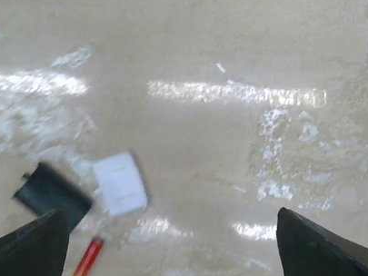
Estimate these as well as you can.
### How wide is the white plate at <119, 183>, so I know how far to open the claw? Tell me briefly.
Edge to edge, the white plate at <119, 183> spans 1.5 inches.

